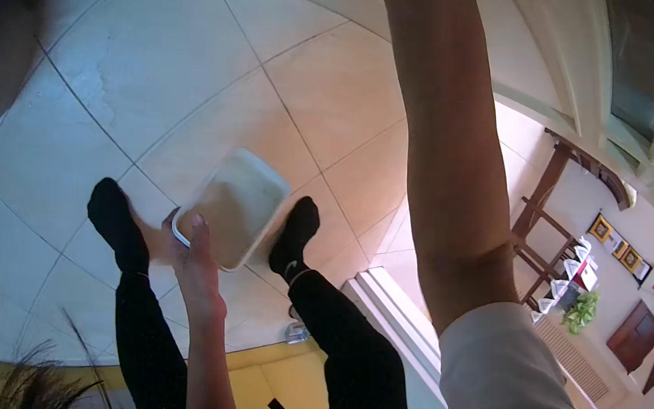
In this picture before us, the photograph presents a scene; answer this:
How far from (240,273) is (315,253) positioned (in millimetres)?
300

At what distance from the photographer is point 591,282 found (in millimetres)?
1046

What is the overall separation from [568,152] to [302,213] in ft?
6.920

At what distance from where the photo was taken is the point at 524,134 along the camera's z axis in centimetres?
117.1

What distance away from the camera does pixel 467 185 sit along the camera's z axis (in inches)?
6.33

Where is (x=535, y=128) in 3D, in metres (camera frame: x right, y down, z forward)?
(1.154, -0.458, 1.179)

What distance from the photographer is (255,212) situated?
0.344 m

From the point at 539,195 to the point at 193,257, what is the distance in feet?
7.454

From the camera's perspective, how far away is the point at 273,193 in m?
0.353

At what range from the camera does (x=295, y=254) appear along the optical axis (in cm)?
75.1

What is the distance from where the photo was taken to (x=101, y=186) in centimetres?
44.3

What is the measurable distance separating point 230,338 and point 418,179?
1.037 meters

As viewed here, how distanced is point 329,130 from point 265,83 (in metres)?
0.209

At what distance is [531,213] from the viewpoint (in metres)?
1.749

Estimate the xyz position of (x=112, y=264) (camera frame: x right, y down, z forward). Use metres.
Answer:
(-0.472, 0.119, 0.458)

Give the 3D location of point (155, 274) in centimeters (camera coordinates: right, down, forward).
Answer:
(-37.8, 14.4, 50.6)

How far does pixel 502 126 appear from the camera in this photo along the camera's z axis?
1.027 meters

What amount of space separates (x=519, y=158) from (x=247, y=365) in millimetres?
1723
